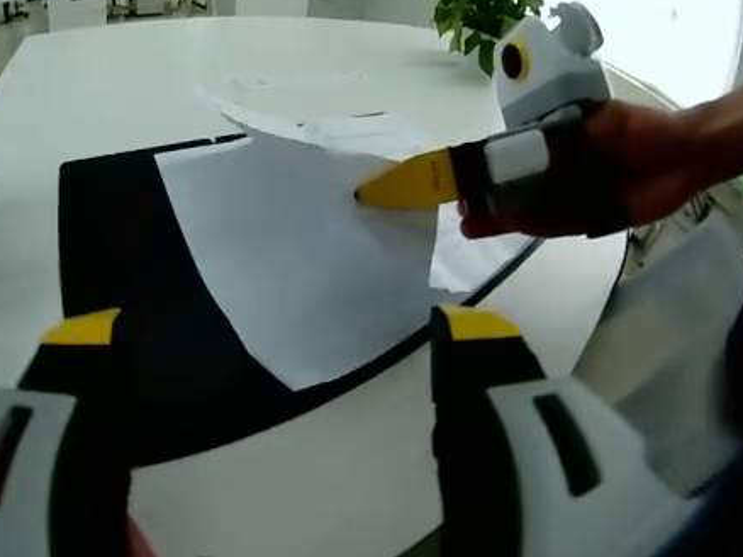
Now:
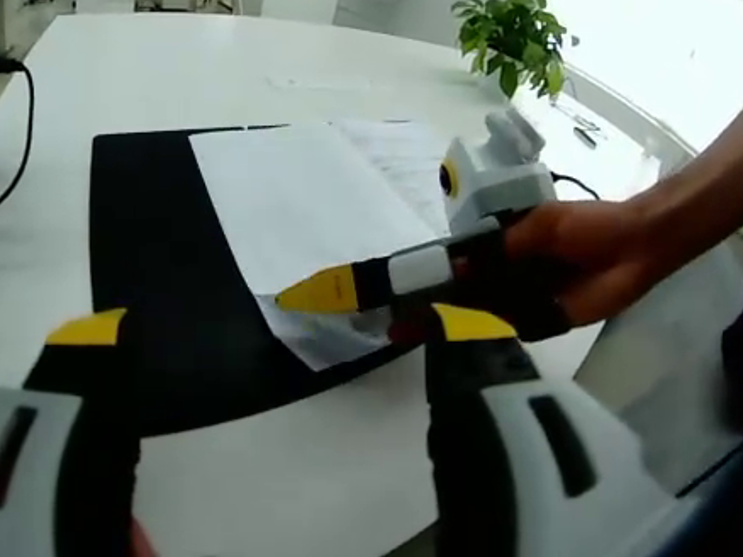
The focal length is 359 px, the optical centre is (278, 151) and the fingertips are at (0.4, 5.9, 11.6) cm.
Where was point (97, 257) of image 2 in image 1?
[68, 289]
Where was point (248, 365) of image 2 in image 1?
[229, 388]
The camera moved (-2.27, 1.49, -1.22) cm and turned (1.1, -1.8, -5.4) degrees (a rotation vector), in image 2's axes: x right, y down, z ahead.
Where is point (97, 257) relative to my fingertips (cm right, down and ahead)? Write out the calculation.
In image 1: (68, 289)
Lens distortion: too large to triangulate
Depth by eye ≈ 23.8 cm
Right of the camera ≈ -13.7 cm
Down from the camera ≈ 8.0 cm
Offset = (right, down, depth) - fingertips = (-13.7, 8.0, 23.8) - (0.4, 5.9, 11.6) = (-14.1, 2.1, 12.2) cm
Between the fingers? no
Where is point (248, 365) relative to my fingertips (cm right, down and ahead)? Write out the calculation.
In image 1: (229, 388)
Lens distortion: too large to triangulate
Depth by eye ≈ 19.2 cm
Right of the camera ≈ -1.9 cm
Down from the camera ≈ 13.2 cm
Offset = (right, down, depth) - fingertips = (-1.9, 13.2, 19.2) - (0.4, 5.9, 11.6) = (-2.3, 7.3, 7.6) cm
Between the fingers? no
